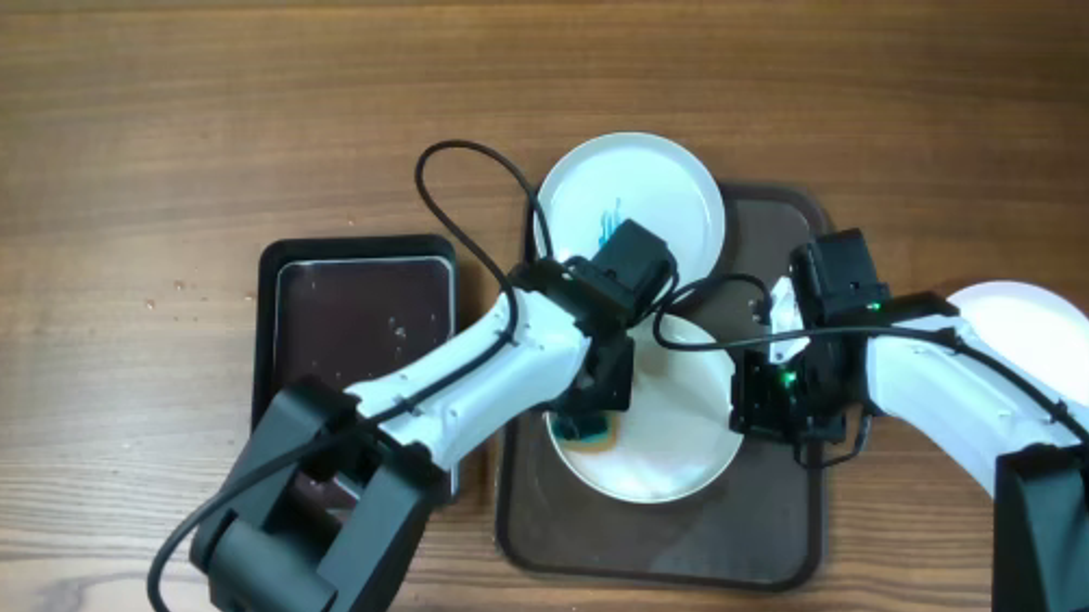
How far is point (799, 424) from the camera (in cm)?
81.3
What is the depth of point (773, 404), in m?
0.817
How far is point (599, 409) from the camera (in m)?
0.813
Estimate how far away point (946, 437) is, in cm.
57.9
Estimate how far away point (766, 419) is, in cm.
81.5
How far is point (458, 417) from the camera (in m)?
0.517
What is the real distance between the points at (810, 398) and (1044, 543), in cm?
32.6
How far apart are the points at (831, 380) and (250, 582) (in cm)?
41.4
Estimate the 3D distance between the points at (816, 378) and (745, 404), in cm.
7.2
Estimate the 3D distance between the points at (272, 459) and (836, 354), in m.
0.381
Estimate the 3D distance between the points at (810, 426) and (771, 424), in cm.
3.3
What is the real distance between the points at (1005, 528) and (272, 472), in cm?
35.6
